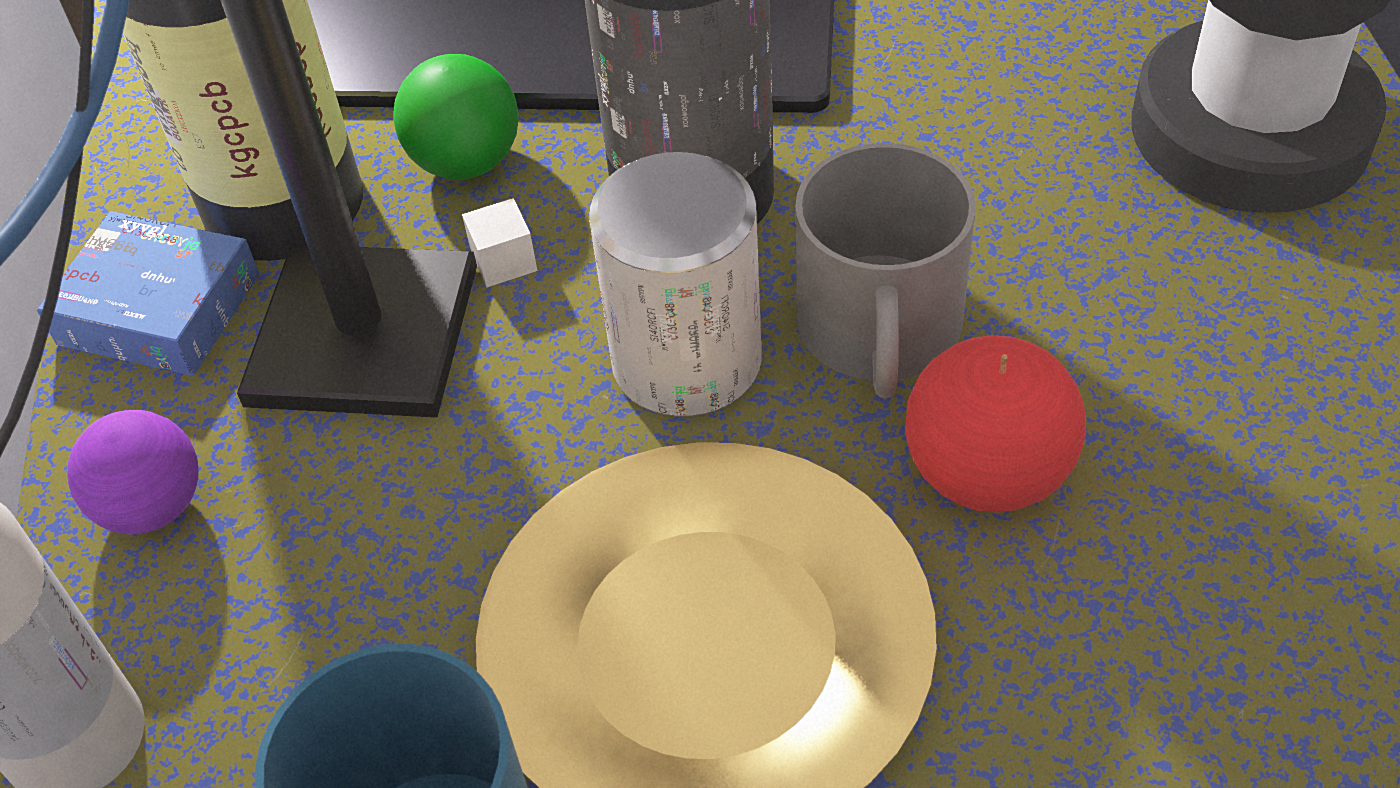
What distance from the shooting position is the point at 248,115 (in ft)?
2.549

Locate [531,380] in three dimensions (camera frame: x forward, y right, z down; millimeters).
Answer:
(792, -83, -7)

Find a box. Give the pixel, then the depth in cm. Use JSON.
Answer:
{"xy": [152, 292], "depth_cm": 80.4}

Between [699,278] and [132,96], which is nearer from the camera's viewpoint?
[699,278]

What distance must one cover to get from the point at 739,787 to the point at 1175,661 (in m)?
0.193

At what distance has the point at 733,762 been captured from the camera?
653mm

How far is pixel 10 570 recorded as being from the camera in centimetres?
57.0

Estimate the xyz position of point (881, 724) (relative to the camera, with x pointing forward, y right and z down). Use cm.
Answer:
(65.2, 7.4, 13.4)

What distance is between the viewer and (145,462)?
0.710 meters

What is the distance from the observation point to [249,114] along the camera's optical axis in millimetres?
777

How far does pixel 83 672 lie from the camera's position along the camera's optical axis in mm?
627

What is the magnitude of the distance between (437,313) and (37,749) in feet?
0.921

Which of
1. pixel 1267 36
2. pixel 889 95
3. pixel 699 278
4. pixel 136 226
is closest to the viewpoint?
pixel 699 278

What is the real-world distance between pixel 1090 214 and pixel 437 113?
1.131ft

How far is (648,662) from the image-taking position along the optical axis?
0.686m

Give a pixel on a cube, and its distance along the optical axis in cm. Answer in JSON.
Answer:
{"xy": [500, 242], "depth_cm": 81.3}

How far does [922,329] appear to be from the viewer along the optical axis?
2.477ft

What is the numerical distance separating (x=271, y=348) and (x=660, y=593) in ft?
0.788

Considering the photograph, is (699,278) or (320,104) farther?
(320,104)
